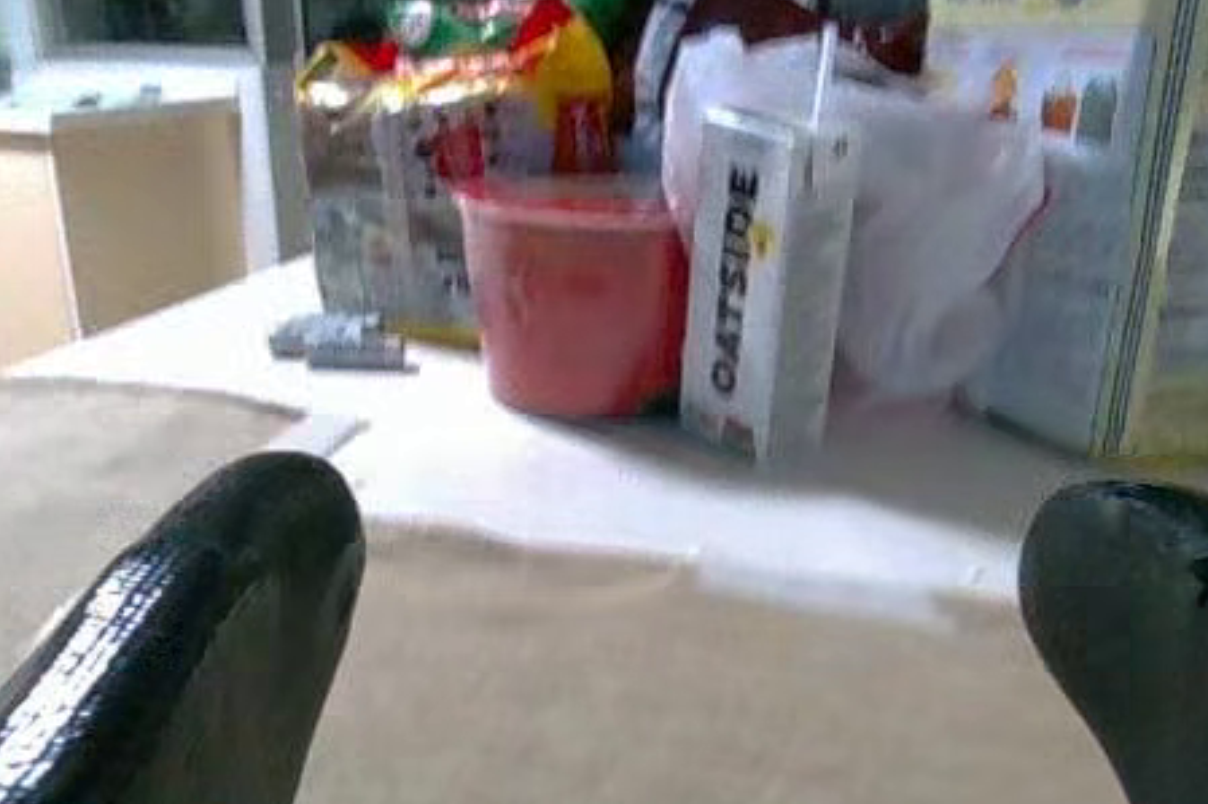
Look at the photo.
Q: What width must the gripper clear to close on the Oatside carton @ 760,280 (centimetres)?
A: Maybe 5.5 cm.
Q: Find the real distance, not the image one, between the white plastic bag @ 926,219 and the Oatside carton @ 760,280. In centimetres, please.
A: They're about 6.2 cm apart.
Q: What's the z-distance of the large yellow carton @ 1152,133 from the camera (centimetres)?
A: Estimated at 34.5 cm.
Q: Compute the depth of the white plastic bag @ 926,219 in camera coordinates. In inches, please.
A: Maybe 14.4 in.
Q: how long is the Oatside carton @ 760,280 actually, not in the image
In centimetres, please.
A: I'd put the Oatside carton @ 760,280 at 11.7 cm.
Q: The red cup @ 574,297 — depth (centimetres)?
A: It's 40.4 cm away.
